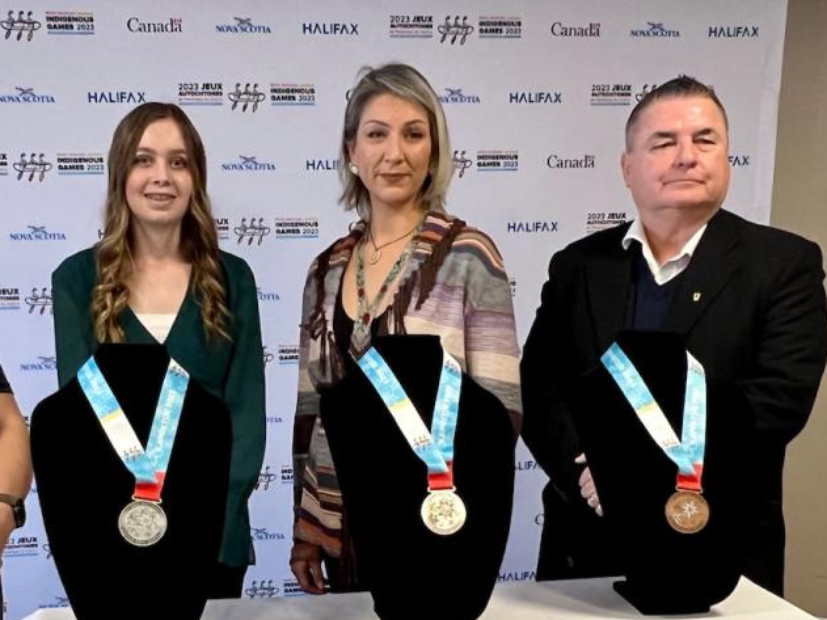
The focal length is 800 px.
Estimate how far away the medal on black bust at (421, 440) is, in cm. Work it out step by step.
Edges: (373, 347), (450, 535)
Physical size ≈ 31.0 cm
Size in the image = √((450 − 373)² + (535 − 347)²) = 203 px
Distance from the camera = focal length × physical size ÷ size in the image = 800 × 31.0 ÷ 203 = 122.2 cm
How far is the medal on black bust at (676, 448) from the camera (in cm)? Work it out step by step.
Edges: (615, 343), (694, 534)
Physical size ≈ 33.2 cm
Size in the image = √((694 − 615)² + (534 − 343)²) = 207 px
Distance from the camera = focal length × physical size ÷ size in the image = 800 × 33.2 ÷ 207 = 128.3 cm
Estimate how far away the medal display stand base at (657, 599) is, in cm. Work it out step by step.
Edges: (615, 591), (712, 603)
Physical size ≈ 16.1 cm
Size in the image = √((712 − 615)² + (603 − 591)²) = 98 px
Distance from the camera = focal length × physical size ÷ size in the image = 800 × 16.1 ÷ 98 = 131.4 cm
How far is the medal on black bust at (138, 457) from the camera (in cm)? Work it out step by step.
Edges: (169, 362), (164, 535)
Physical size ≈ 25.5 cm
Size in the image = √((169 − 164)² + (535 − 362)²) = 173 px
Distance from the camera = focal length × physical size ÷ size in the image = 800 × 25.5 ÷ 173 = 117.9 cm
